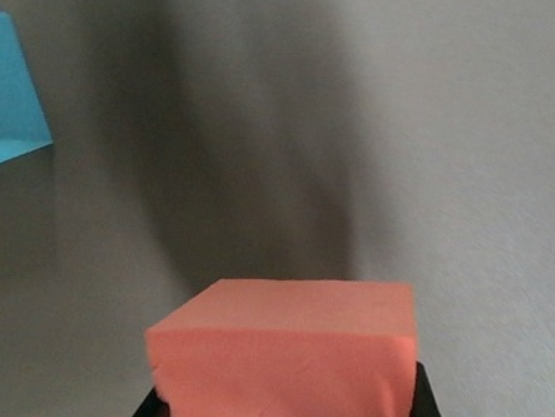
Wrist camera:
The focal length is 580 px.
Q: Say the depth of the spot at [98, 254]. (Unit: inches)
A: ~10.2 inches
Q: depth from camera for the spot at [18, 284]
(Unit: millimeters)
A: ~267 millimeters
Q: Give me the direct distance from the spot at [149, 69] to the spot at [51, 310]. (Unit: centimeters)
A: ~11.5 centimeters
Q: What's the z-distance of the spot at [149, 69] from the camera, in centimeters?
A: ~24.7 centimeters
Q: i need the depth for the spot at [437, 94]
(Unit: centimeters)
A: ~22.7 centimeters
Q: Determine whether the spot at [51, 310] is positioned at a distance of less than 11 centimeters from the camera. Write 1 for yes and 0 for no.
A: 0
